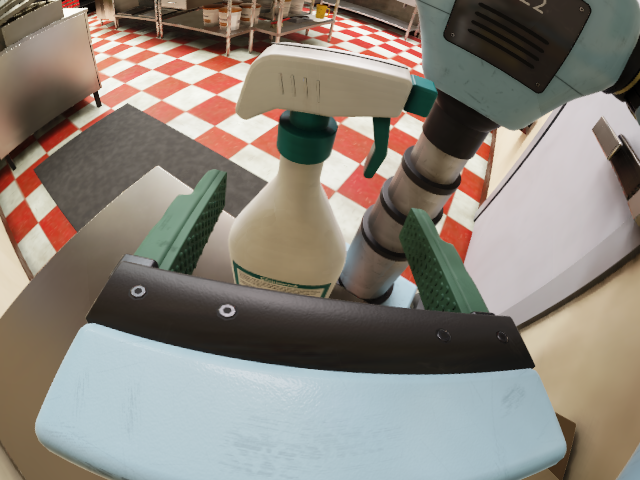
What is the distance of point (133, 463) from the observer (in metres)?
0.029

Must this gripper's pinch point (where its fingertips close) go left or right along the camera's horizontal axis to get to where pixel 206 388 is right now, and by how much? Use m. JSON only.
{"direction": "left", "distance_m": 0.018}

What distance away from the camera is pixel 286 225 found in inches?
7.93

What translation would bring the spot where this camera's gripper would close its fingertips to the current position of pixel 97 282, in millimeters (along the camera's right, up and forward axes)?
(-275, -71, 143)

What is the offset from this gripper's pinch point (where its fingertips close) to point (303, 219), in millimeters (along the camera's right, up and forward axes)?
(-10, -4, 45)

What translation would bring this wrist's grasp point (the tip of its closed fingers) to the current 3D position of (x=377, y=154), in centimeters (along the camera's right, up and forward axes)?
(3.3, 2.9, 0.6)

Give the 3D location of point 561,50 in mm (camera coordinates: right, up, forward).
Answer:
(261, 205, 198)

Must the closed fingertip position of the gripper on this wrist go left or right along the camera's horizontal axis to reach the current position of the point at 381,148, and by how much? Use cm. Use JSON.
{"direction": "right", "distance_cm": 3.4}

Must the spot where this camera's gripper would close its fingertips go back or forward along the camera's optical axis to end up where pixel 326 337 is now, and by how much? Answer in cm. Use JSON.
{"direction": "back", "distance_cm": 9.3}

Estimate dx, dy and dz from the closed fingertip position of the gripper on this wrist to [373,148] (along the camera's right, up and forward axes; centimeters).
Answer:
(3.1, 3.4, 0.9)

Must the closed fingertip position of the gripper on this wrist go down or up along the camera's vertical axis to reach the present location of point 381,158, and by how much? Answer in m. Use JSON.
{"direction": "up", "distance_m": 0.028}

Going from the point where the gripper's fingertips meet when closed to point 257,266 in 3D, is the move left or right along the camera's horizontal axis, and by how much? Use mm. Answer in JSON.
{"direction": "left", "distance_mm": 51}

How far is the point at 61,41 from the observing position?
3.589ft

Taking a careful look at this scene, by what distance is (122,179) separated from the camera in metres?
1.375

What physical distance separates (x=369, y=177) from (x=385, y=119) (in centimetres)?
4.1

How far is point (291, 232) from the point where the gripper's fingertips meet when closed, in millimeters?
60

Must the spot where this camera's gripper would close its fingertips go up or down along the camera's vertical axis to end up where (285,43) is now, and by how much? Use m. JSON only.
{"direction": "up", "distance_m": 0.079}

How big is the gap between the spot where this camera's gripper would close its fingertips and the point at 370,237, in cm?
51.2
